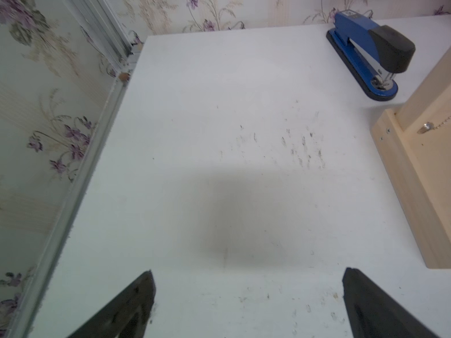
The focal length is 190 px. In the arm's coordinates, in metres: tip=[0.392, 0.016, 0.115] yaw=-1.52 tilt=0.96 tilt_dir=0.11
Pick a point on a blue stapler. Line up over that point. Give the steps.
Blue stapler: pixel (374, 49)
Spot straight below the gripper: (261, 279)
Gap right in the image ≈ 0.152 m
Gap up in the image ≈ 0.242 m
Image right, in the arm's axes = (cos(yaw), sin(yaw)) = (cos(-1.52), sin(-1.52)) = (0.051, -0.999)
Image up, in the arm's axes = (-sin(yaw), cos(yaw)) = (0.999, 0.051)
Move = gap right × image right + gap up × image up = 0.152 × (0.051, -0.999) + 0.242 × (0.999, 0.051) = (0.250, -0.140) m
Goal = tip + move = (0.392, 0.016) + (0.250, -0.140) = (0.642, -0.124) m
Length of the move = √(0.250² + (-0.140)²) = 0.287 m
Already lined up (within 0.02 m)? 0.287 ≥ 0.02, so no
